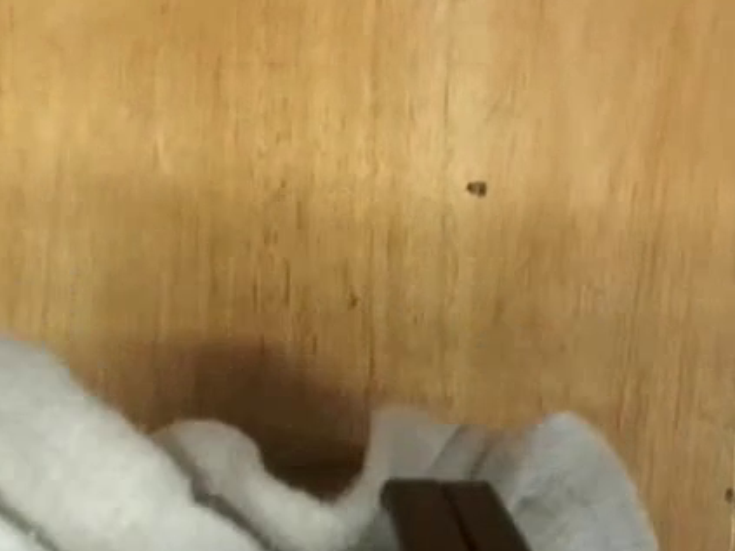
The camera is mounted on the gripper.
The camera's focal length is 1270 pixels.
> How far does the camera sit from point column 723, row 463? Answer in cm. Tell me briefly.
It's 37.4 centimeters away.
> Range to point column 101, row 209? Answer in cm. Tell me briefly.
The depth is 36.6 centimeters.
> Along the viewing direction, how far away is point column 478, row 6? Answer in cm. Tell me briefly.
Looks like 37.9 centimeters.
